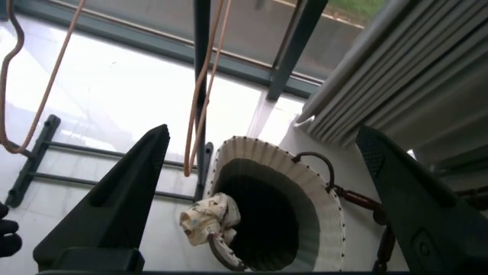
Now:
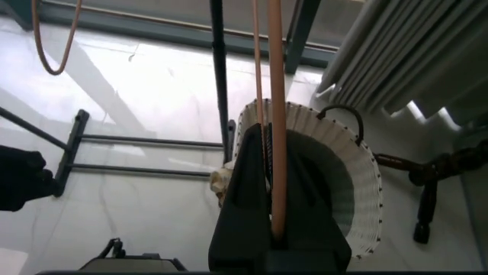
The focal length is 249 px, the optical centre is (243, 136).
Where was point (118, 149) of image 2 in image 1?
[88, 161]
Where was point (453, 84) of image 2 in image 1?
[421, 132]
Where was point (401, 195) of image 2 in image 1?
[364, 232]
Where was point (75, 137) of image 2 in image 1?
[41, 144]
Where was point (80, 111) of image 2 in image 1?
[51, 116]
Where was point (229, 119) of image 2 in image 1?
[207, 141]
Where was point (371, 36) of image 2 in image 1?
[352, 82]
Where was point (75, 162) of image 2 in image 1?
[39, 171]
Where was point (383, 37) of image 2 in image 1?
[363, 84]
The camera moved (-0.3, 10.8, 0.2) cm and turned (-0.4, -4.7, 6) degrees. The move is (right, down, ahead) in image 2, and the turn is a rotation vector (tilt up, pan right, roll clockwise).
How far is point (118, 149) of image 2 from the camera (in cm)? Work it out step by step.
In image 1: (88, 161)
Lens distortion: small
With the camera's turn undone = (88, 161) rotated by (0.4, 4.7, -6) degrees = (118, 172)
Shift in y = 172 - 149 = 23 px
Pixels from centre = 172 - 136 = 36 px
Depth = (focal length * move down - pixels from centre * move ahead) / shift = (249 * 10.8 - 36 * 0.2) / 23 = (2689.2 - 7.2) / 23 = 2682 / 23 = 116.6 cm
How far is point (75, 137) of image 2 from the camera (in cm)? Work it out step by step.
In image 1: (41, 144)
Lens distortion: small
With the camera's turn undone = (41, 144) rotated by (0.4, 4.7, -6) degrees = (75, 161)
Shift in y = 161 - 137 = 24 px
Pixels from centre = 161 - 136 = 25 px
Depth = (focal length * move down - pixels from centre * move ahead) / shift = (249 * 10.8 - 25 * 0.2) / 24 = (2689.2 - 5) / 24 = 2684.2 / 24 = 111.8 cm
